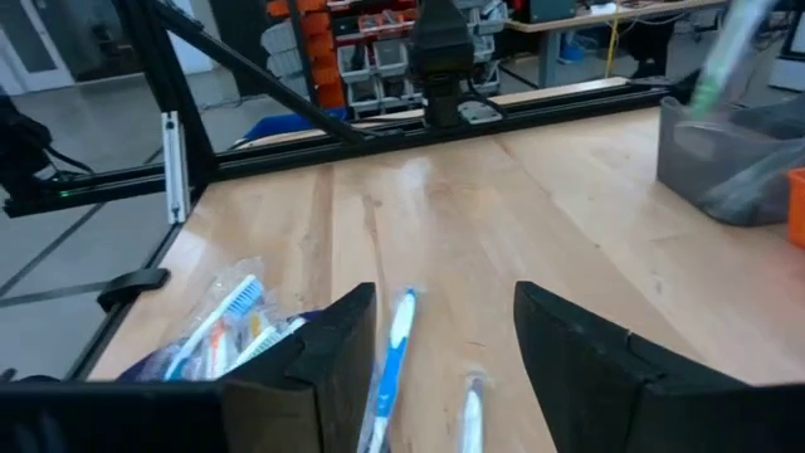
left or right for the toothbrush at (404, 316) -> left
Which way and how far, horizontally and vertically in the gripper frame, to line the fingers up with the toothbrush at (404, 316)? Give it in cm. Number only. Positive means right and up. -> (-1, -11)
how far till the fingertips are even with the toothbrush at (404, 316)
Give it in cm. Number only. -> 16
